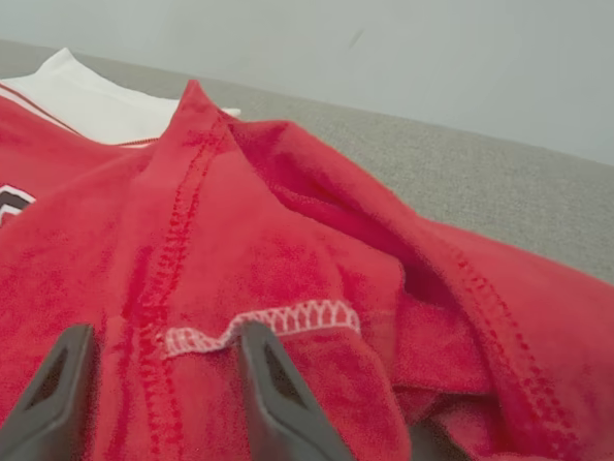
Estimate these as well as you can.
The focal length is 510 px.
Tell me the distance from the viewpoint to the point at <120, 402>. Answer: Roughly 9.1 centimeters
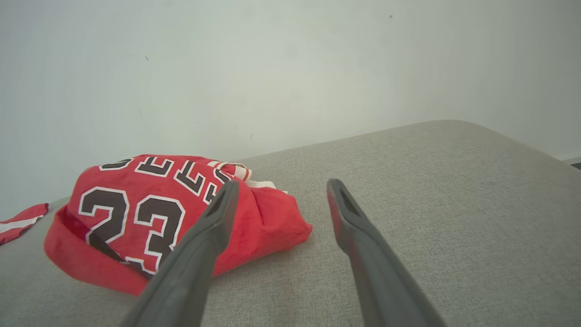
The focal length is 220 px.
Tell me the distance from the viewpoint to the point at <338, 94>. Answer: Roughly 55.4 centimeters
